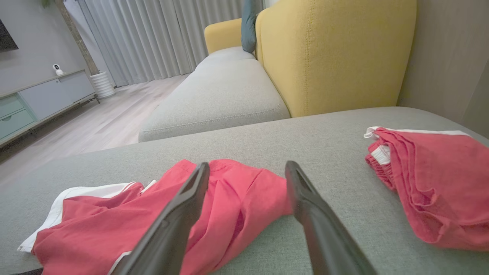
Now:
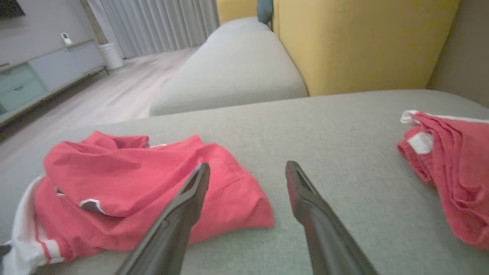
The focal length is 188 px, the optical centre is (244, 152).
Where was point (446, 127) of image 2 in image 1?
[400, 139]
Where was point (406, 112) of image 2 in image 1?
[369, 128]
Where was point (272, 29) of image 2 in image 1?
[256, 58]
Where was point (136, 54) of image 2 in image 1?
[127, 83]
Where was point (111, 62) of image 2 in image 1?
[102, 91]
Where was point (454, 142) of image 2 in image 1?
[408, 152]
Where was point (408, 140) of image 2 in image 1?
[372, 153]
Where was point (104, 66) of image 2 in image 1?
[95, 95]
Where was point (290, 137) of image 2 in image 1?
[270, 155]
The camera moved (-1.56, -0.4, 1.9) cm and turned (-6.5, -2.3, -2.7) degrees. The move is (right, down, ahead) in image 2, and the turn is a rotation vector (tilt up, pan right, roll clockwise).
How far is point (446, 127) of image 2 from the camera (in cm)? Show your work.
Match in image 1: (400, 139)
Lens distortion: too large to triangulate
Depth by eye ~ 17.4 cm
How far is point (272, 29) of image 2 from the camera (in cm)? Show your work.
Match in image 1: (256, 58)
Lens distortion: small
Corrected for the turn = (256, 58) rotated by (6.5, 2.3, 2.7) degrees = (270, 30)
Shift in x = 270 - 272 = -2 px, too small to triangulate
Depth by eye ~ 161.6 cm
